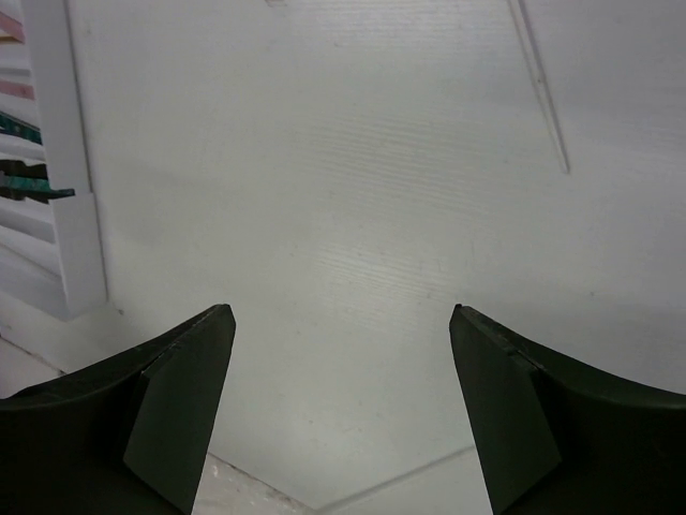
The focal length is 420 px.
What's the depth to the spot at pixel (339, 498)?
389 millimeters.

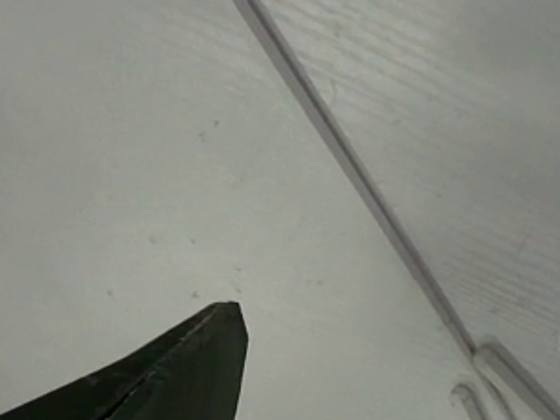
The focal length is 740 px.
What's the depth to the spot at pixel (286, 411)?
290 millimeters.

